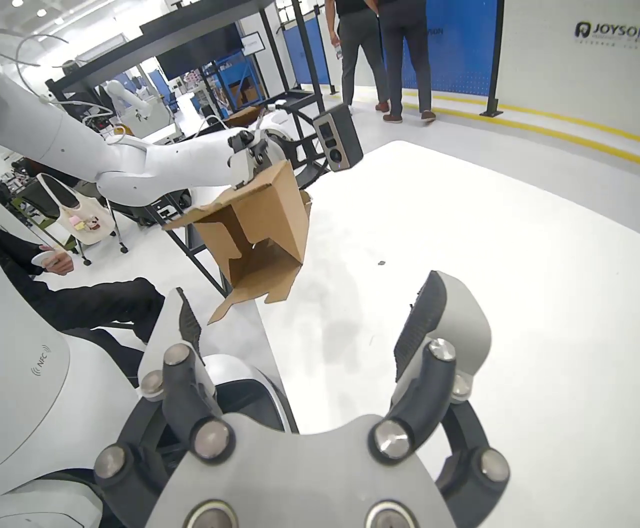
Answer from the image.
Depth of the spot at (x=306, y=353) from the viewer? Measure in meters. Answer in JSON.
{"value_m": 0.4}
How far are the spot at (x=111, y=20) and the spot at (x=97, y=273) from each other? Measure in meters. Answer in JSON.
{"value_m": 3.9}
Is the camera closer to the spot at (x=478, y=30) than to the spot at (x=356, y=24)? Answer in JSON.
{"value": true}
Tell me the distance from the camera to the spot at (x=97, y=273). Measure in meters. Answer in JSON.
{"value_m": 1.9}
the depth at the spot at (x=503, y=121)? Measure in meters. Answer in JSON.
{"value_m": 1.7}
Guess how far the spot at (x=111, y=20) is from the lens. Measure in meters. Answer in JSON.
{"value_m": 3.0}
